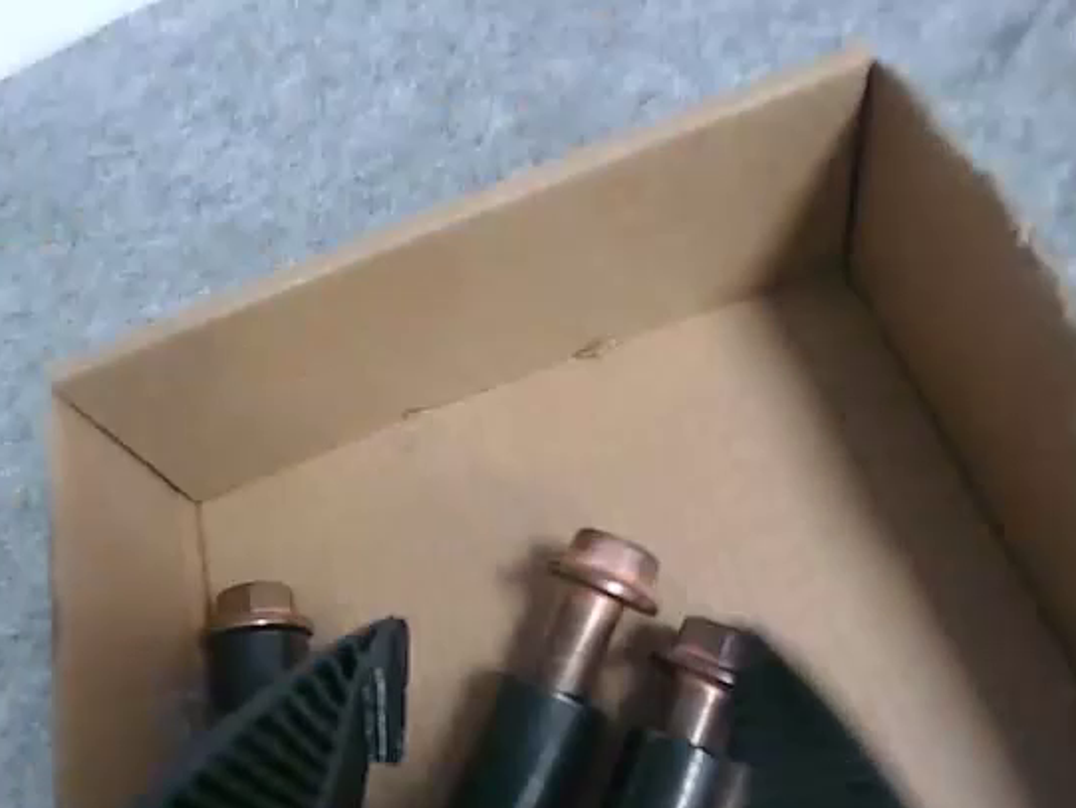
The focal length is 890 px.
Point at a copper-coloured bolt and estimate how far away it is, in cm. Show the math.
Position in the image: (612, 574)
Opposite edges: (590, 686), (610, 534)
Size in the image = √((610 - 590)² + (686 - 534)²) = 153 px
Real size ≈ 2.5 cm
Distance from the camera = focal length · real size / size in the image = 890 · 2.5 / 153 = 14.5 cm
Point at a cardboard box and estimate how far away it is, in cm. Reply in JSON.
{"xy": [753, 338], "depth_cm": 17.9}
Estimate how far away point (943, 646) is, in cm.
14.8
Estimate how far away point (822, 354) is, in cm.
17.4
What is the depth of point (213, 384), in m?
0.163
